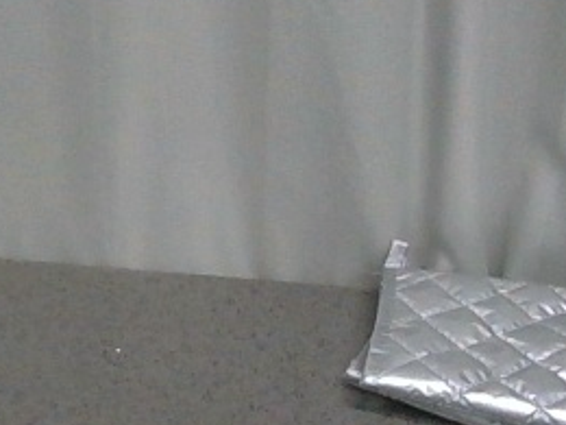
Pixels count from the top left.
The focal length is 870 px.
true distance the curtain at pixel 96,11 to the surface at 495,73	271mm
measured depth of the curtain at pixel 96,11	603mm
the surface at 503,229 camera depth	673mm
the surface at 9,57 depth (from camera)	616mm
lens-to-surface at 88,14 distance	604mm
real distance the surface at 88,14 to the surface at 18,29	51mm
